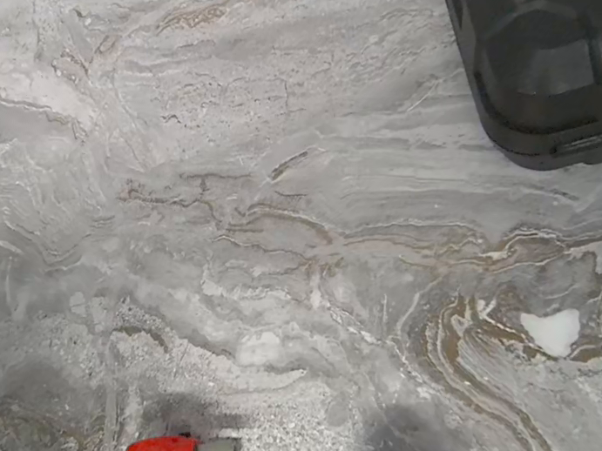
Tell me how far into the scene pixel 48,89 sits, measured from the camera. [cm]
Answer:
41.0 cm.
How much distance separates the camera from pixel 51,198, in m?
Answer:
0.375 m.
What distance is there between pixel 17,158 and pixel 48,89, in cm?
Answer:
5.2 cm.
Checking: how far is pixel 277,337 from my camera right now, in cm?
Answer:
29.2 cm.
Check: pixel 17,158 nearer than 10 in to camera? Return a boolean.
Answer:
False
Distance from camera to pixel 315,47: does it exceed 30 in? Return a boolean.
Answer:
False
